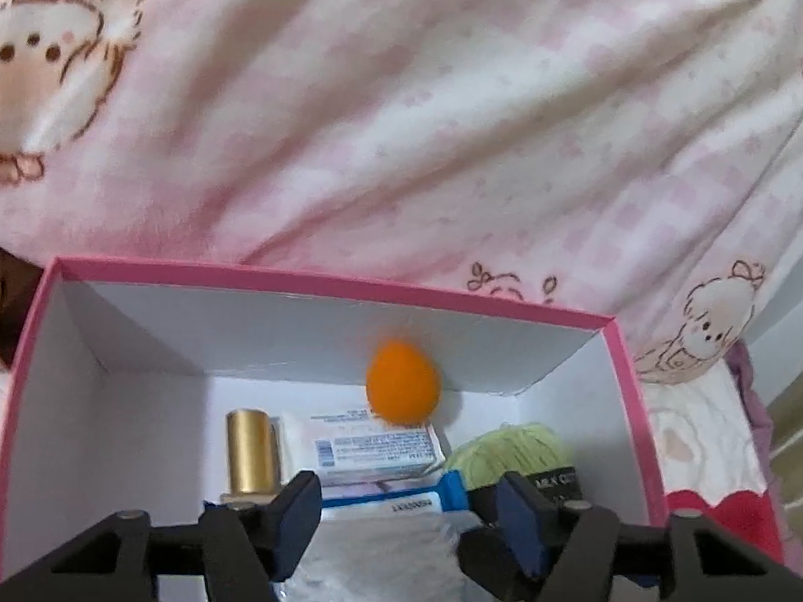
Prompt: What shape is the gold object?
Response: A cylinder.

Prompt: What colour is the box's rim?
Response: The box's rim is pink.

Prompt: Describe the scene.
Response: An open box with pale inner walls holds several small items, including an orange rounded object, a gold tube, a white packet and a green bundle with a black label. A soft blanket with cartoon characters lies behind it. Dark gripper fingers reach in from the bottom of the view.

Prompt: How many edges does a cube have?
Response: A cube has 12 edges.

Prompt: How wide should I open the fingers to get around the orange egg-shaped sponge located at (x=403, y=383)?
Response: To grasp the orange egg-shaped sponge located at (x=403, y=383), the gripper must open about 0.05 meters.

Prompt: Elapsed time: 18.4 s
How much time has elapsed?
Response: The elapsed time is 18.4 s.

